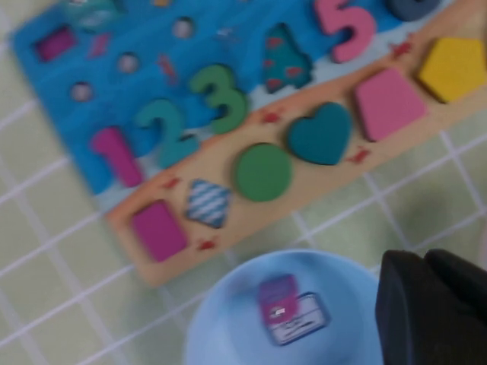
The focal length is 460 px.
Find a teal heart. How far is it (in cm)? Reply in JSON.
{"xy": [318, 138], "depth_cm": 26.5}
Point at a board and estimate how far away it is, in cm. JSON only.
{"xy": [193, 80], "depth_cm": 26.9}
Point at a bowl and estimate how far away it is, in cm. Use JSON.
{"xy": [332, 331], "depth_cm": 28.3}
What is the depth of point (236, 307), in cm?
28.8
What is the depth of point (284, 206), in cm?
27.7
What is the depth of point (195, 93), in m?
0.27
